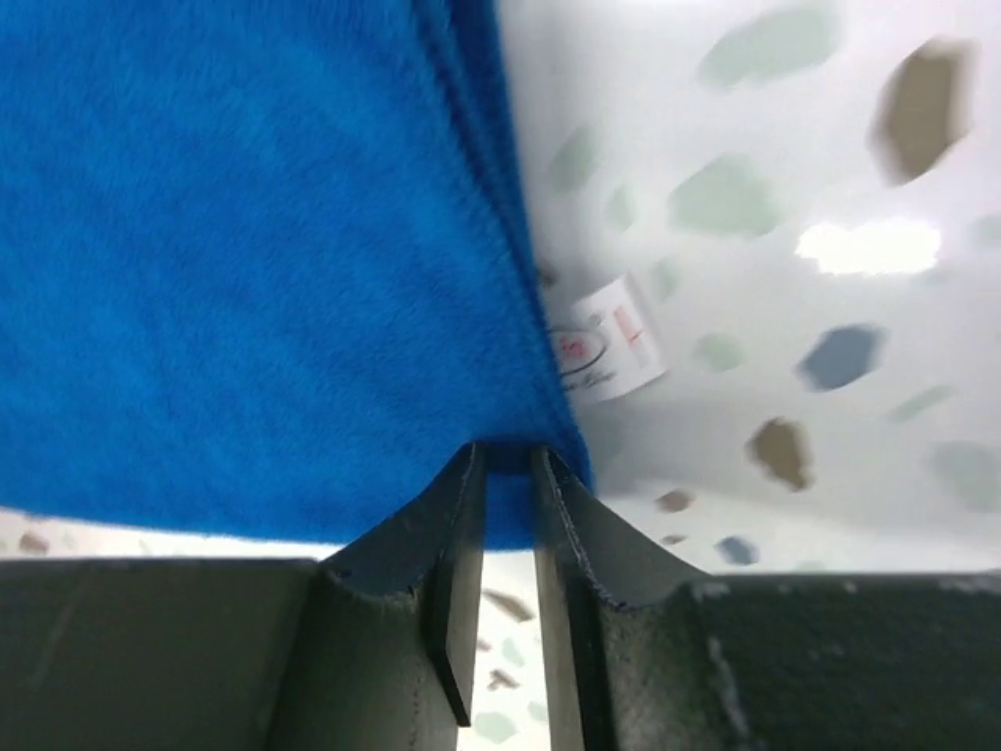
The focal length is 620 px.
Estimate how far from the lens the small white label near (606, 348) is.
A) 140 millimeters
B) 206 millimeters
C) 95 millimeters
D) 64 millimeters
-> A
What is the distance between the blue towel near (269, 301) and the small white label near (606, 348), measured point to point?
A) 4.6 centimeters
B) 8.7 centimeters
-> B
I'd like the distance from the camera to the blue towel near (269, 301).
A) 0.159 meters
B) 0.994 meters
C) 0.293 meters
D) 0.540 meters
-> A
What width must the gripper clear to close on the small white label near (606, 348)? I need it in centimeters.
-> 2.2 centimeters.
